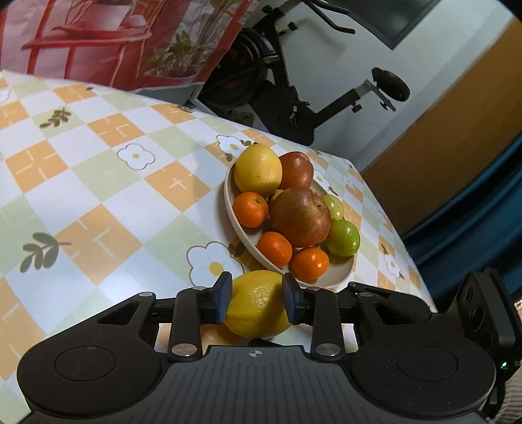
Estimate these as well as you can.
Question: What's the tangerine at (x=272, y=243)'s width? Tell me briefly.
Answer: Somewhere near 0.037 m.

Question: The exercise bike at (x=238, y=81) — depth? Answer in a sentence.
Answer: Its depth is about 1.151 m.

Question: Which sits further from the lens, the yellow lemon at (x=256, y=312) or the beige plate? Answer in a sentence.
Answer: I think the beige plate.

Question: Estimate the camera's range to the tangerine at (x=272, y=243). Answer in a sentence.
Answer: It's about 0.231 m away.

